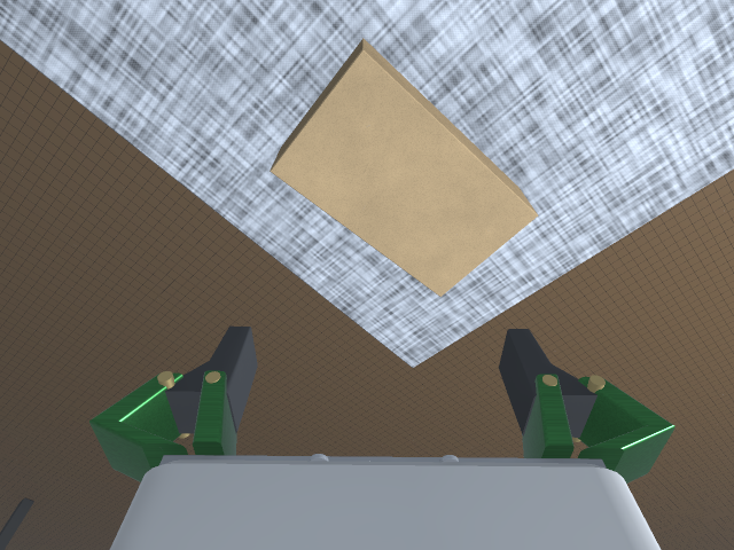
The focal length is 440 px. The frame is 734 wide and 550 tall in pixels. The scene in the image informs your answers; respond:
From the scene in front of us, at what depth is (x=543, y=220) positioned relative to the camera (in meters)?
0.469

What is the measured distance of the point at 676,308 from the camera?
5.073ft

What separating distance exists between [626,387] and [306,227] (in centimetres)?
179.3

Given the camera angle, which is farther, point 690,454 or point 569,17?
point 690,454

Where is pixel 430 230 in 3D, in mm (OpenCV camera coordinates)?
(58, -40, 403)

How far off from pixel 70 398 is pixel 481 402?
170.0 centimetres

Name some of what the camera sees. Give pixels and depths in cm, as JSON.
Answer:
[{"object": "box", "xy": [400, 174], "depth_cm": 37.2}]

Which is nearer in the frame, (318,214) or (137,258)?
(318,214)

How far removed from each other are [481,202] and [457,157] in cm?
4.8

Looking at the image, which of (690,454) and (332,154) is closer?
(332,154)

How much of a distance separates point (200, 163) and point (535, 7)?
32.8 centimetres

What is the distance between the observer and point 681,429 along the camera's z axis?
1937 millimetres

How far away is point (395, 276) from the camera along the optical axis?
511 mm

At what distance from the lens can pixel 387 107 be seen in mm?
341

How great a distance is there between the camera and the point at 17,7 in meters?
0.358

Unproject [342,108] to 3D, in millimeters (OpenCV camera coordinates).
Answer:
(-19, -129, 341)

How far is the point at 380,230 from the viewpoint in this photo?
403mm

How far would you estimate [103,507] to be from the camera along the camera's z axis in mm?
2316
